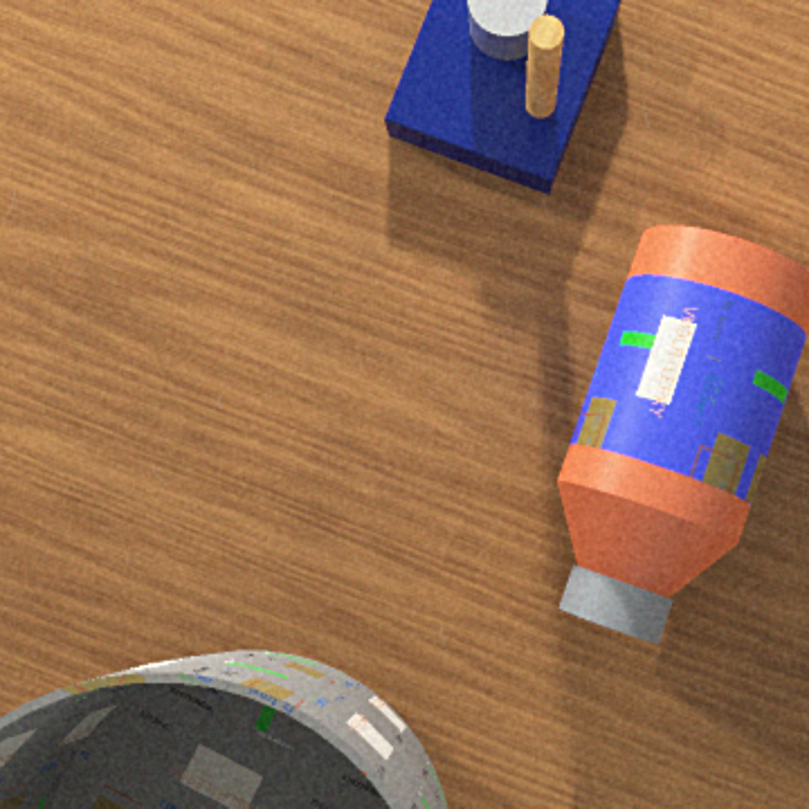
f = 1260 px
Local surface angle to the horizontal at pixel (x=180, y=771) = 0°
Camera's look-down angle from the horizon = 82°
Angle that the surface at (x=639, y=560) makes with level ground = 33°
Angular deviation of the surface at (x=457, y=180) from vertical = 90°
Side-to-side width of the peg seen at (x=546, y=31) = 0.9 centimetres
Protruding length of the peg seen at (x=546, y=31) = 5.4 centimetres
